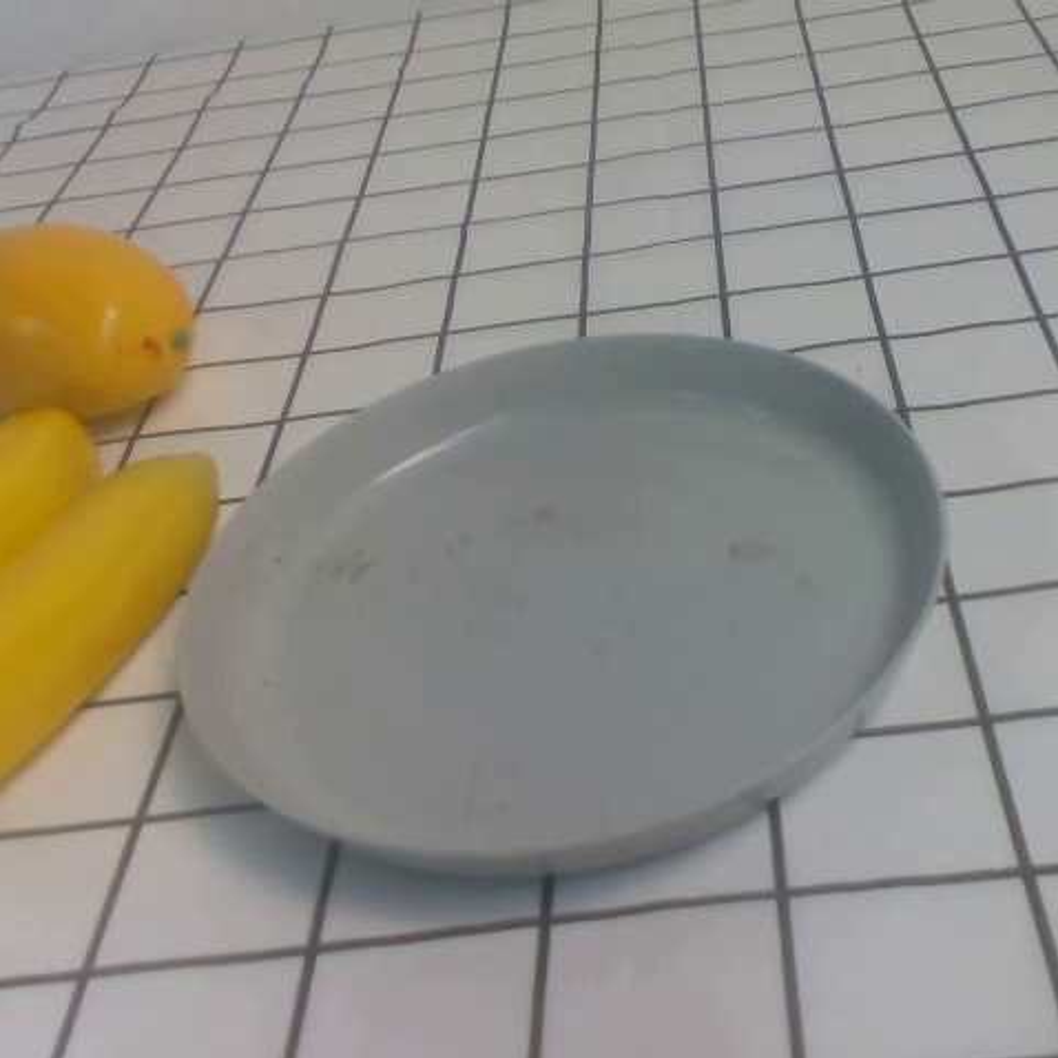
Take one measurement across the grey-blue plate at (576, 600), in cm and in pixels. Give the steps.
Physical size ~ 18.8 cm
Edges: (187, 604), (932, 604)
Size in pixels = 932 - 187 = 745 px
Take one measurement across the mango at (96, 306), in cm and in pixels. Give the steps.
Physical size ~ 6.1 cm
Edges: (96, 231), (96, 421)
Size in pixels = 421 - 231 = 190 px
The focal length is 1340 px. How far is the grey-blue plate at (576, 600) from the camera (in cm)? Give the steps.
Distance from the camera = focal length * physical size / size in pixels = 1340 * 18.8 / 745 = 33.8 cm
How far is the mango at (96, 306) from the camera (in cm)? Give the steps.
Distance from the camera = focal length * physical size / size in pixels = 1340 * 6.1 / 190 = 43.0 cm
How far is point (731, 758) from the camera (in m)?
0.305
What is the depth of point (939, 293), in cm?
45.3
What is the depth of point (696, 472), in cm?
38.9
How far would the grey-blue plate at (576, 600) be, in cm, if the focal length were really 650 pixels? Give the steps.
Distance from the camera = focal length * physical size / size in pixels = 650 * 18.8 / 745 = 16.4 cm
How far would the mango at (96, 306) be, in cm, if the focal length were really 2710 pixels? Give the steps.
Distance from the camera = focal length * physical size / size in pixels = 2710 * 6.1 / 190 = 87.0 cm
